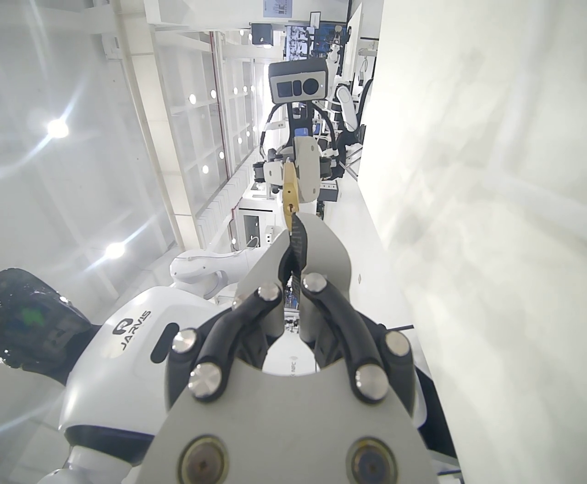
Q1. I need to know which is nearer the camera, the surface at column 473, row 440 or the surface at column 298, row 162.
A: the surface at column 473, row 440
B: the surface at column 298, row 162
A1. B

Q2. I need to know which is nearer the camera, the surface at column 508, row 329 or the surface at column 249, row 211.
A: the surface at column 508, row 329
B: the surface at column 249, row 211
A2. A

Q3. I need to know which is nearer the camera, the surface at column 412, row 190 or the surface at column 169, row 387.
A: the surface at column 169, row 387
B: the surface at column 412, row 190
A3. A

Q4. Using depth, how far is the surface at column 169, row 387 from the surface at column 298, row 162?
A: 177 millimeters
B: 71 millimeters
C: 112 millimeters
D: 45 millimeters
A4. A

